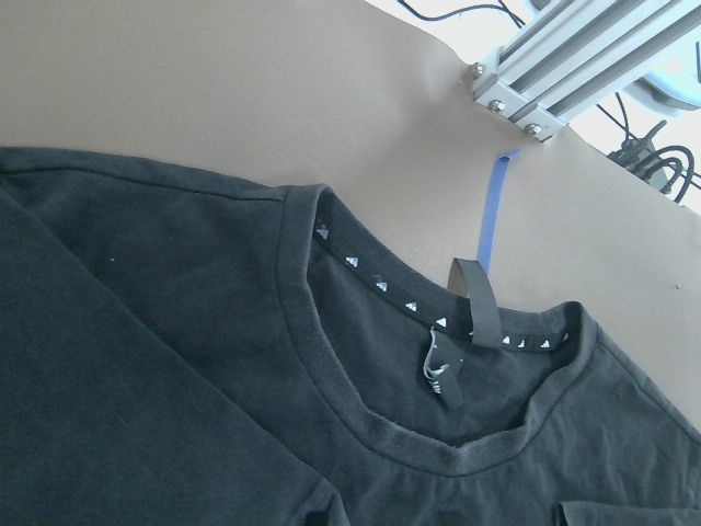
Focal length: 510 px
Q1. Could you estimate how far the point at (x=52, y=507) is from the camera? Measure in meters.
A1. 0.174 meters.

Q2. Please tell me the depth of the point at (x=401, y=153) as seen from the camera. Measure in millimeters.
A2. 299 millimeters.

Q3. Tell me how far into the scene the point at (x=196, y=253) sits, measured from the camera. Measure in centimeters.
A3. 22.3 centimeters.

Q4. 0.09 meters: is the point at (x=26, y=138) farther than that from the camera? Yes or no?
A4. Yes.

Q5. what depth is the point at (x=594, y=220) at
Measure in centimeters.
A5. 36.5 centimeters.

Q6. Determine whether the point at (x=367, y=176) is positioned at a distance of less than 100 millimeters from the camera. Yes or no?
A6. No.

